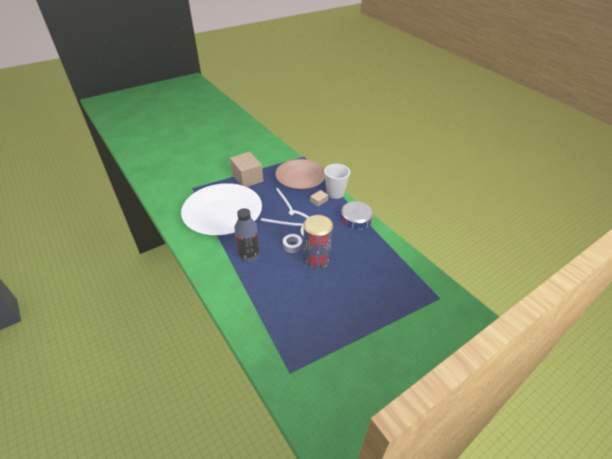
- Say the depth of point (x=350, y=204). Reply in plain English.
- Point (x=350, y=204) appears at a camera distance of 1059 mm.
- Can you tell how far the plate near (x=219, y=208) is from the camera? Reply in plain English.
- The scene depth at the plate near (x=219, y=208) is 1088 mm.
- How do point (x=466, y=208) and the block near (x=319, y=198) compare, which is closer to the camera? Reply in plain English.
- Comparing point (x=466, y=208) with the block near (x=319, y=198), the nearer to the camera is the block near (x=319, y=198).
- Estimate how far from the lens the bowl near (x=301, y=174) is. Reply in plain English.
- The bowl near (x=301, y=174) is at a depth of 1213 mm.
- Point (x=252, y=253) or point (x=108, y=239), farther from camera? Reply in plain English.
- Of point (x=252, y=253) and point (x=108, y=239), the more remote from the camera is point (x=108, y=239).
